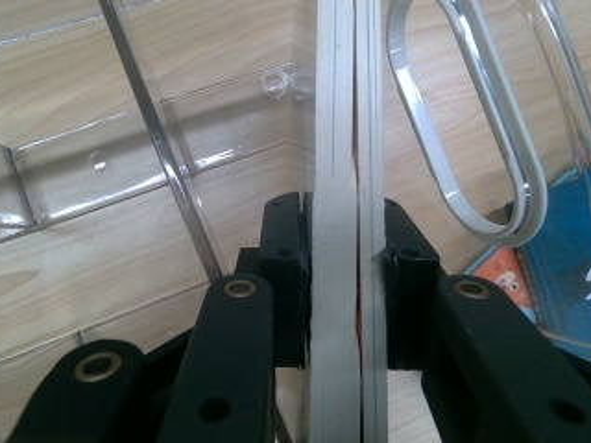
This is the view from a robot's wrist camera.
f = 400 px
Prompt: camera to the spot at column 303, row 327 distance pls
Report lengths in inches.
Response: 3.2 in.

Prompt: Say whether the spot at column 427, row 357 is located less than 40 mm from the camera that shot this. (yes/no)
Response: No.

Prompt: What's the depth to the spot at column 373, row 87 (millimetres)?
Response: 80 mm.

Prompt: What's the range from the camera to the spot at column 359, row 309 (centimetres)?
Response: 7.6 cm.

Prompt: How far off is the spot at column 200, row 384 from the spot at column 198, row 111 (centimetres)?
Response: 18.6 cm.

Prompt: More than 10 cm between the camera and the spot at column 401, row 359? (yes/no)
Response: No.

